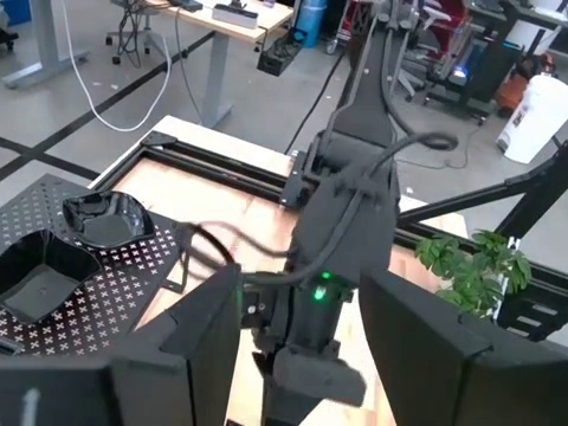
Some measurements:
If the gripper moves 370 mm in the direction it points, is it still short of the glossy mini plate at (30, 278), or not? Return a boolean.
false
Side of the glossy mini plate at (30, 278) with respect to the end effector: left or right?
Left!
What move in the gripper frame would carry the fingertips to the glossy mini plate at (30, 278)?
253 mm to the left, 136 mm down and 244 mm forward
